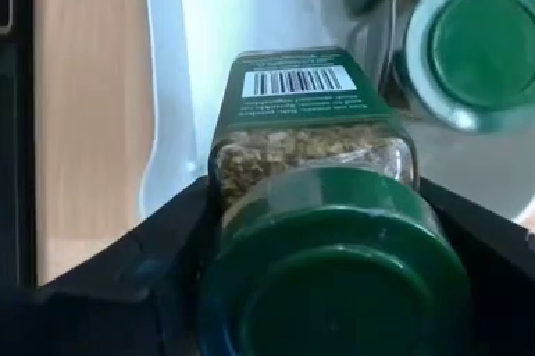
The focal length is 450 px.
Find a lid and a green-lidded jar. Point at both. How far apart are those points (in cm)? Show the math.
Lid: at (336, 281), depth ~ 6.8 cm
Green-lidded jar: at (459, 47), depth ~ 11.9 cm
Gap in the image plane ~ 6.0 cm
Depth gap = 11.9 - 6.8 = 5.1 cm
Straight-line distance = sqrt(gap in the image plane**2 + depth gap**2) = sqrt(6.0**2 + 5.1**2) = 7.9 cm
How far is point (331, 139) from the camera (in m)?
0.089
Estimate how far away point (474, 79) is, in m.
0.119
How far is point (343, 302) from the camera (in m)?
0.070
